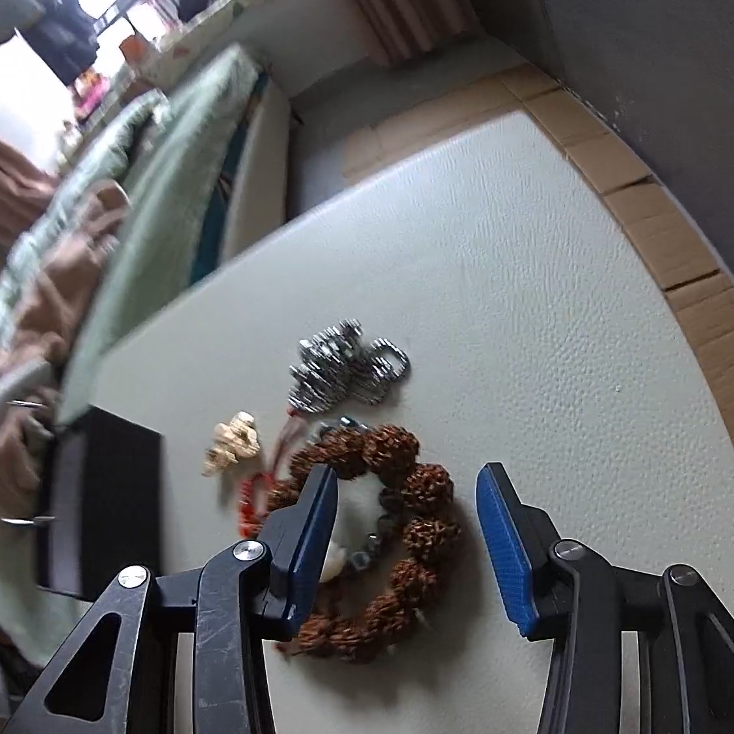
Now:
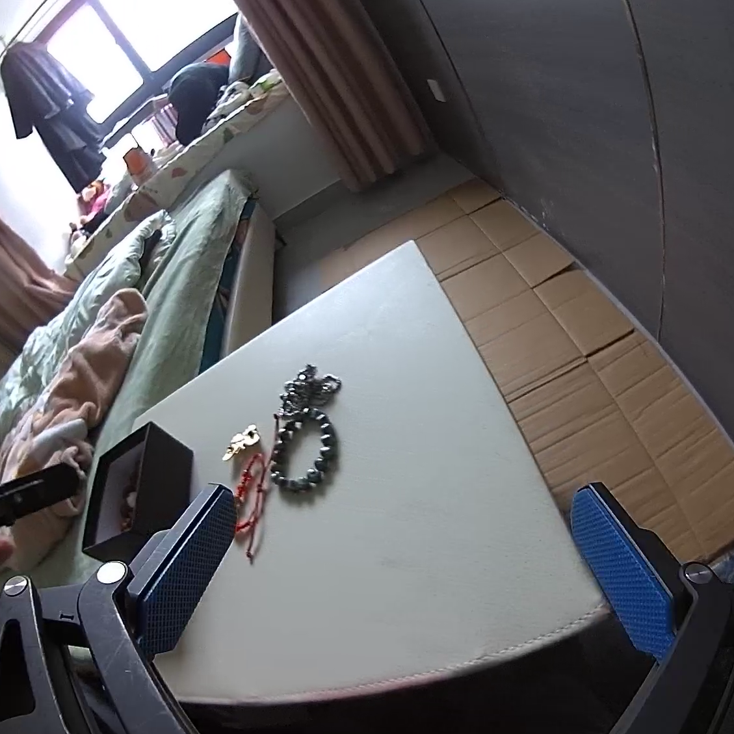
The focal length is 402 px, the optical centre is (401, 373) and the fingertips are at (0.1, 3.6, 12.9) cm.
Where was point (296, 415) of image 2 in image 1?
[327, 414]
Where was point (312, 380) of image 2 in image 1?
[353, 352]
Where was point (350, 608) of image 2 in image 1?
out of view
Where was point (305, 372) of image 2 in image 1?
[340, 336]
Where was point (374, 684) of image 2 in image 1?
out of view
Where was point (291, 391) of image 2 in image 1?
[313, 368]
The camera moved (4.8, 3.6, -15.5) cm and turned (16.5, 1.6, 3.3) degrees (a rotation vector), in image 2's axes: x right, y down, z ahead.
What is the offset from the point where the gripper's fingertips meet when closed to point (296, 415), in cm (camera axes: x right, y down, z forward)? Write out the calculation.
Match in image 1: (327, 414)
Lens distortion: small
Without the rotation = (327, 414) rotated by (-16.5, -1.6, -3.3) degrees = (315, 544)
Disparity in y = 544 - 415 = 129 px
Pixels from centre = 544 - 373 = 171 px
Depth = (focal length × move down - pixels from centre × move ahead) / disparity = (402 × 3.6 - 171 × (-15.5)) / 129 = (1447.2 - (-2650.5)) / 129 = 4097.7 / 129 = 31.8 cm
Right of the camera ≈ -8.5 cm
Down from the camera ≈ 3.4 cm
From the fingertips = (right, down, depth) - fingertips = (-8.5, 3.4, 31.8) - (0.1, 3.6, 12.9) = (-8.6, -0.2, 18.9) cm
Is that point where the fingertips would close? no
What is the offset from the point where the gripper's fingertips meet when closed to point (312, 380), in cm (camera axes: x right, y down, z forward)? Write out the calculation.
Match in image 1: (353, 352)
Lens distortion: small
Without the rotation = (353, 352) rotated by (-16.5, -1.6, -3.3) degrees = (342, 473)
Disparity in y = 473 - 380 = 93 px
Pixels from centre = 473 - 373 = 100 px
Depth = (focal length × move down - pixels from centre × move ahead) / disparity = (402 × 3.6 - 100 × (-15.5)) / 93 = (1447.2 - (-1550)) / 93 = 2997.2 / 93 = 32.2 cm
Right of the camera ≈ -7.3 cm
Down from the camera ≈ 0.5 cm
From the fingertips = (right, down, depth) - fingertips = (-7.3, 0.5, 32.2) - (0.1, 3.6, 12.9) = (-7.4, -3.1, 19.3) cm
Is that point where the fingertips would close? no
